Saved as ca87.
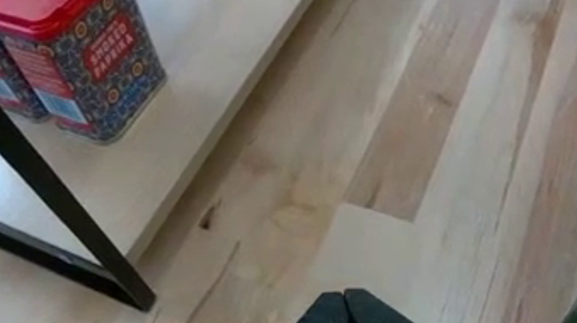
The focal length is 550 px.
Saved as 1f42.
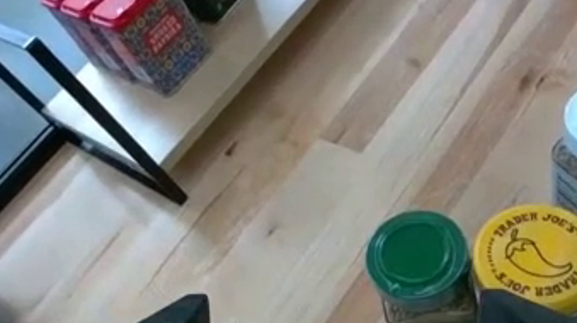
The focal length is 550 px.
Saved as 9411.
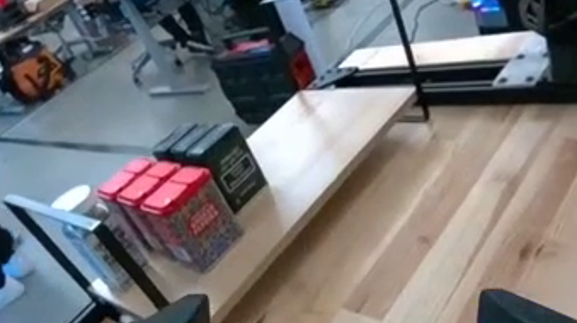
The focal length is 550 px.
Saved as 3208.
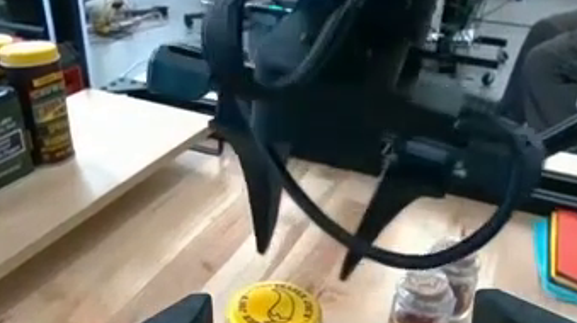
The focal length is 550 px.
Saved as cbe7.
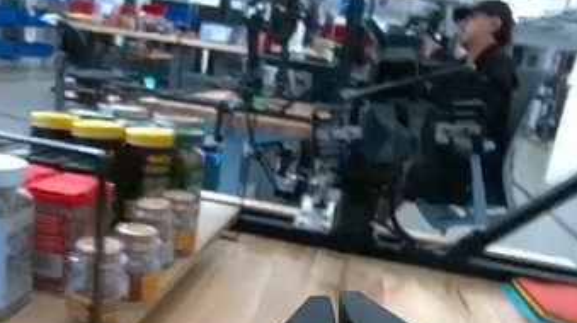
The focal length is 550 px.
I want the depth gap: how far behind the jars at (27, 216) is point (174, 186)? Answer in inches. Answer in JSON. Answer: {"result_in": 7.5}
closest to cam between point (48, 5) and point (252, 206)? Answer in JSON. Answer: {"result": "point (252, 206)"}
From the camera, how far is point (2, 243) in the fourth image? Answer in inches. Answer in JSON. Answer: {"result_in": 16.6}
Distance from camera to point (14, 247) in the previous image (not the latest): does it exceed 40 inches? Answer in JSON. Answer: {"result": false}
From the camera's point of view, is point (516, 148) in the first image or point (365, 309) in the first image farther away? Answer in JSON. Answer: {"result": "point (516, 148) in the first image"}
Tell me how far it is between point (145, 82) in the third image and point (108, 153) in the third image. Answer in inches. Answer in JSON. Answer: {"result_in": 44.9}
